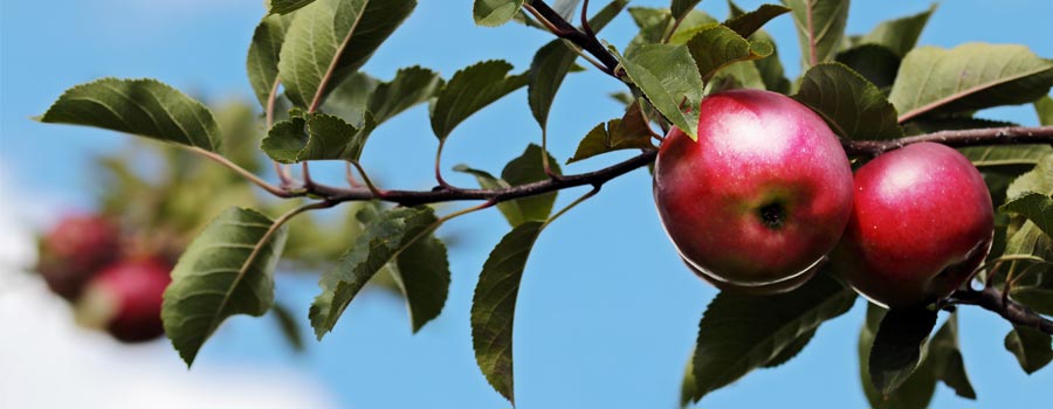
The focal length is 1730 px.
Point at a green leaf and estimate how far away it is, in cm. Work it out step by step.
Position in the image: (138, 111)
Edges: (52, 104), (218, 127)
Size in the image = sqrt((218 - 52)^2 + (127 - 104)^2) = 168 px
True size ≈ 7.0 cm
Depth = focal length * true size / size in the image = 1730 * 7.0 / 168 = 72.1 cm
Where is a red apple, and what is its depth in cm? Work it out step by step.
Position in the image: (752, 191)
Edges: (745, 286), (762, 92)
Size in the image = sqrt((762 - 745)^2 + (286 - 92)^2) = 195 px
True size ≈ 6.9 cm
Depth = focal length * true size / size in the image = 1730 * 6.9 / 195 = 61.2 cm
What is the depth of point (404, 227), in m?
0.687
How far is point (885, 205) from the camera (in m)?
0.628
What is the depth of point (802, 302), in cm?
70.7
